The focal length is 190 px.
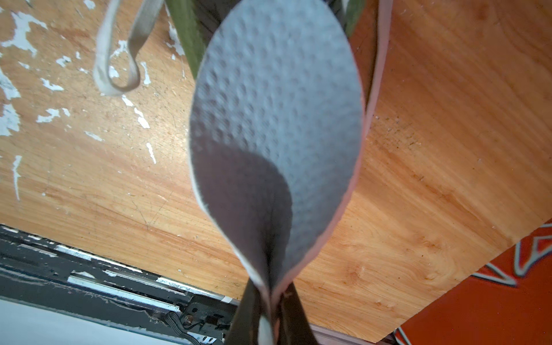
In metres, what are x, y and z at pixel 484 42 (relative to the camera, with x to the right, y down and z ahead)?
(0.163, -0.095, 0.154)

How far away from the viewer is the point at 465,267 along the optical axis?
0.918ft

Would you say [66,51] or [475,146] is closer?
[66,51]

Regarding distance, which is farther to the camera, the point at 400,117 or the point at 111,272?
the point at 111,272

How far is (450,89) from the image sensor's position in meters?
0.17

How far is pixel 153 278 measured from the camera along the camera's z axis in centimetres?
24.8

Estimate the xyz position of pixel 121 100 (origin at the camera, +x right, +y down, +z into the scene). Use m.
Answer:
(-0.124, -0.054, 0.150)

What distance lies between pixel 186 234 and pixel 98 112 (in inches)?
5.28

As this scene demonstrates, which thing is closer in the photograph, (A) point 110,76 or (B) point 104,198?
(A) point 110,76

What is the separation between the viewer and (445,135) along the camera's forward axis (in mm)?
187

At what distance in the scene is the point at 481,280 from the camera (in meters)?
0.33

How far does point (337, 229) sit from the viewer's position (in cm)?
22.9

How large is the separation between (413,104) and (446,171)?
0.279 ft

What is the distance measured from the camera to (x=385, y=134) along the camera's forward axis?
0.595 ft

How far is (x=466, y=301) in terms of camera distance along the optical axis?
0.34m

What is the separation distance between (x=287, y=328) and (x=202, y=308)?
0.28 meters

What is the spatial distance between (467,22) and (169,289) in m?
0.40
